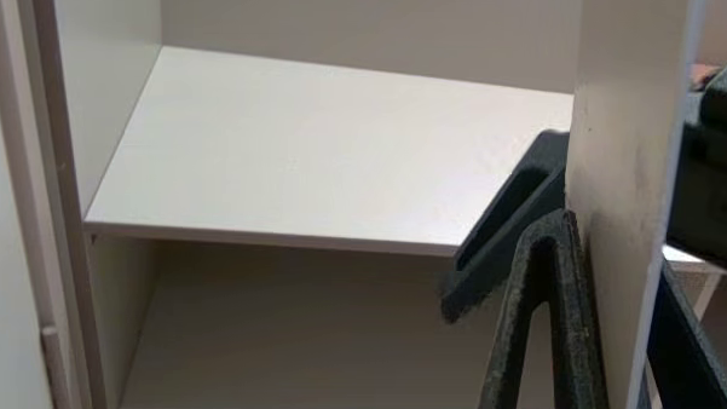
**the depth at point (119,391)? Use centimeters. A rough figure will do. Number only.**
110

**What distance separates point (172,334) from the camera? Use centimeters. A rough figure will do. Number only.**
124

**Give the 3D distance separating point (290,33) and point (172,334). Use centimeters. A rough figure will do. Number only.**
50

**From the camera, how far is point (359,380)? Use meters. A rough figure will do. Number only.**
1.20

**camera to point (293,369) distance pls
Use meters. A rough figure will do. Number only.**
1.21

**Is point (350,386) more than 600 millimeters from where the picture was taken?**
yep

